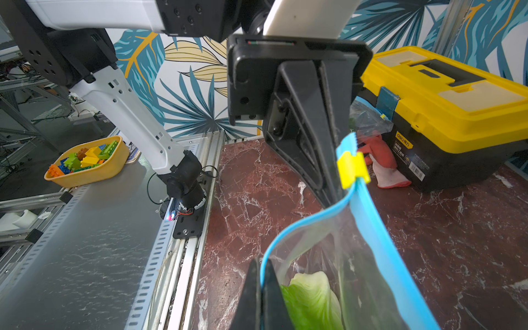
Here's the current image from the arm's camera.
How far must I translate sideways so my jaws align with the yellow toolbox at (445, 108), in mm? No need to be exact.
321 mm to the right.
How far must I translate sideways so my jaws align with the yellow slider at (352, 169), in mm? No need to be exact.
40 mm to the right.
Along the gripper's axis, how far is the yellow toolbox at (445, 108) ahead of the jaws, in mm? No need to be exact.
Roughly 267 mm.
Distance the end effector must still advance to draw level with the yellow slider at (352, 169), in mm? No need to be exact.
Approximately 9 mm.
